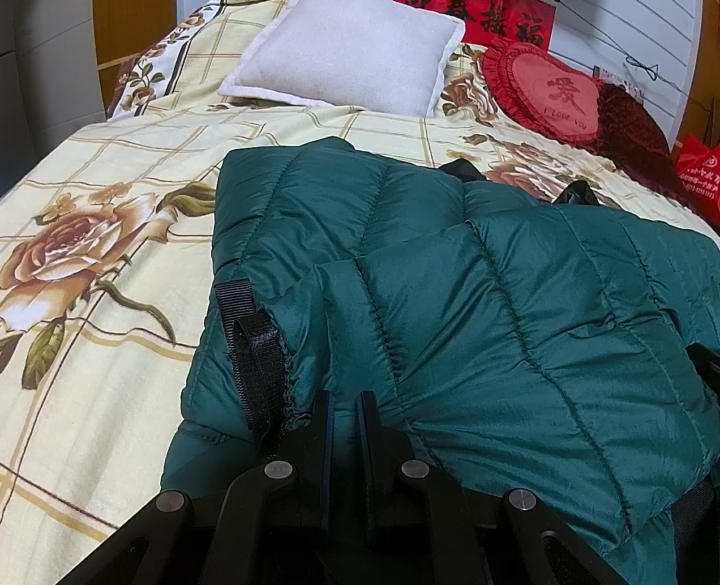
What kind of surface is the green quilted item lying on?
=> A bed with a floral sheet
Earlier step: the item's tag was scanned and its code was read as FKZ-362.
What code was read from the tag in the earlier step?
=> FKZ-362
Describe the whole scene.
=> A dark green quilted item with black straps lies on a bed covered in a cream sheet with a floral and line pattern. Behind it are a pale square cushion and a red heart-shaped cushion with writing on it. Black gripper jaws reach in from the bottom of the view.
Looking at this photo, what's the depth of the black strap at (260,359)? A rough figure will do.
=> Looks like 11 cm.
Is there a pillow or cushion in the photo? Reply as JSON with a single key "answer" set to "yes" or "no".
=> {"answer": "yes"}
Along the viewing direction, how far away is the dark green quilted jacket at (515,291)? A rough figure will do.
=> Around 13 cm.
